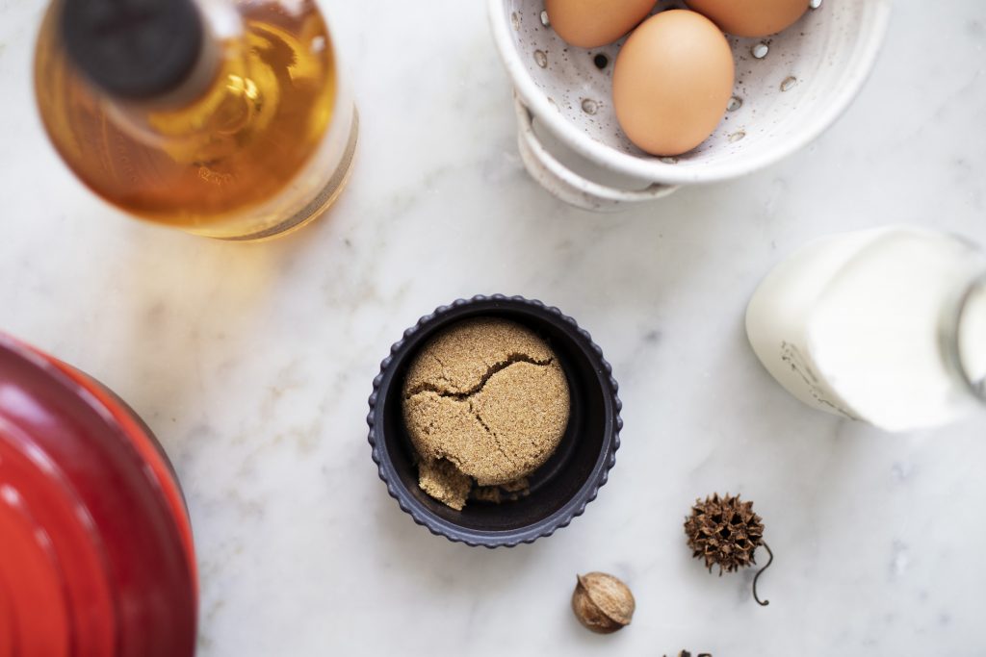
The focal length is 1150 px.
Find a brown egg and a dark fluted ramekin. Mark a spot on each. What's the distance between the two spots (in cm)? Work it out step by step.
Brown egg: pixel (672, 82), depth ≈ 40.8 cm
Dark fluted ramekin: pixel (552, 478), depth ≈ 47.1 cm
Offset across the image ≈ 15.4 cm
Depth offset = 47.1 - 40.8 = 6.3 cm
Straight-line distance = √(offset across the image² + depth offset²) = √(15.4² + 6.3²) = 16.6 cm
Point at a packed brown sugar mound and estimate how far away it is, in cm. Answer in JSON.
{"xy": [483, 408], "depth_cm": 44.9}
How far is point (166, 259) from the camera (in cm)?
47.4
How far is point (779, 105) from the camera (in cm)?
43.4
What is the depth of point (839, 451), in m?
0.487
